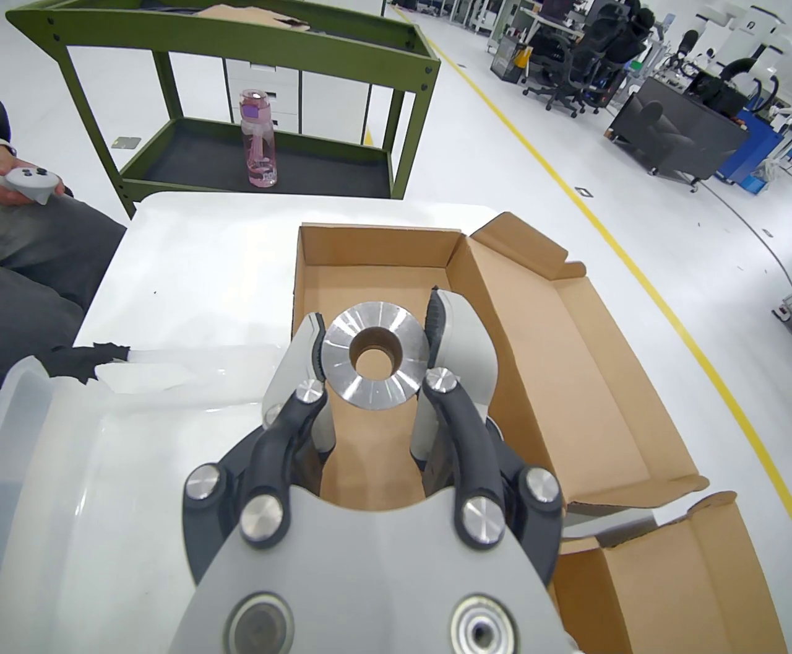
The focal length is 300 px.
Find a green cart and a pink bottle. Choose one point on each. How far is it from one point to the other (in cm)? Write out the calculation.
Green cart: at (264, 43), depth ≈ 45.1 cm
Pink bottle: at (260, 139), depth ≈ 70.4 cm
Difference in the image plane ≈ 11.2 cm
Depth difference = 70.4 - 45.1 = 25.3 cm
Distance = √(difference in the image plane² + depth difference²) = √(11.2² + 25.3²) = 27.7 cm
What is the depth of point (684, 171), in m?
2.70
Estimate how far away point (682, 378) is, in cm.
121.7
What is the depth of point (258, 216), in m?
0.45
